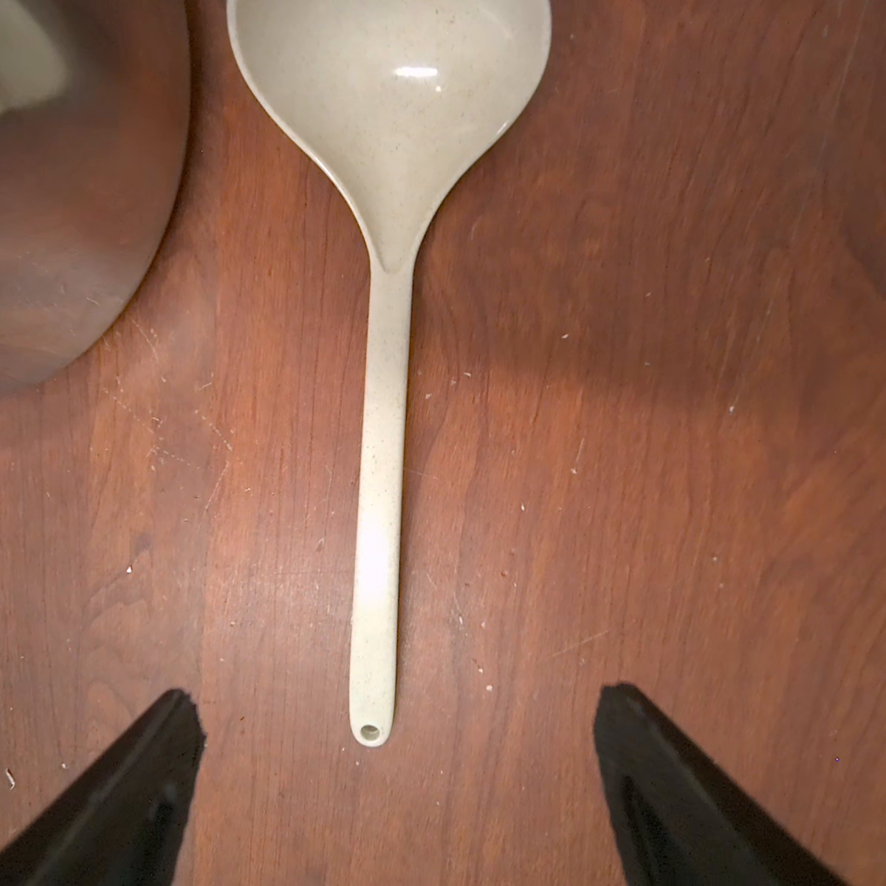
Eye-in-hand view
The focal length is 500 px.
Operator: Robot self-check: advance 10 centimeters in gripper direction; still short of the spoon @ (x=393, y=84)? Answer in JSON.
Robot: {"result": true}
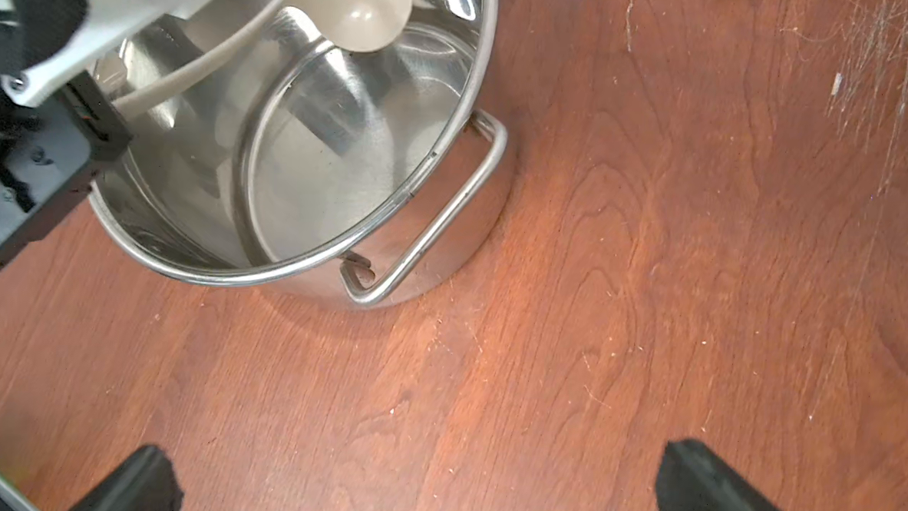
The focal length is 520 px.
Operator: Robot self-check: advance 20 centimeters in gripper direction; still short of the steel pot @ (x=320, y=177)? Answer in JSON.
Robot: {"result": true}
